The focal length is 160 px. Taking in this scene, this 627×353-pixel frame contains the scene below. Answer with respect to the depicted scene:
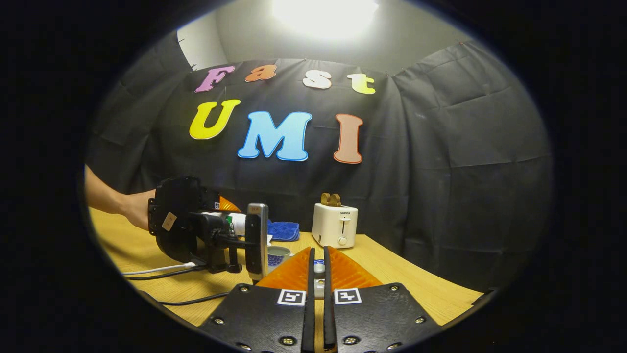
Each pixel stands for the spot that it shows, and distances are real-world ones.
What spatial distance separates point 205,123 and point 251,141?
359mm

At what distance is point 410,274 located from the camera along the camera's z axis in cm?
24.9

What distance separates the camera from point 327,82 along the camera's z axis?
2.678ft

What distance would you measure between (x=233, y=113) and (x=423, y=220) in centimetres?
113.8

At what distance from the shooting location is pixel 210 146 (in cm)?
69.9

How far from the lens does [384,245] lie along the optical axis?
0.63 meters

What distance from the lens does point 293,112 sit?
75.8 centimetres

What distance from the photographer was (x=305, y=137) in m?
0.74

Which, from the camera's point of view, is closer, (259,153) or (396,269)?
(396,269)

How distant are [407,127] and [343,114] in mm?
362

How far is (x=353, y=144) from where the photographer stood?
0.76m

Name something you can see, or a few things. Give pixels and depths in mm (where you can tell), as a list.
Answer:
- white toaster [336, 226]: 479 mm
- bottle [236, 223]
- blue cloth [283, 230]: 569 mm
- small teapot lid [319, 268]

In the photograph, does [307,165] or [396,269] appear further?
[307,165]

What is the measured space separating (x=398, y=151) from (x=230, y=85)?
118.1cm

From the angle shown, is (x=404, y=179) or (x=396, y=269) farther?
(x=404, y=179)

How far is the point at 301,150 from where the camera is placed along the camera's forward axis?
73.1cm

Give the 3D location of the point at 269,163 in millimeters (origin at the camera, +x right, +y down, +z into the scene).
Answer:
(-219, -91, 719)

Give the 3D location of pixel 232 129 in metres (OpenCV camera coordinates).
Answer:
(-0.452, -0.313, 0.722)
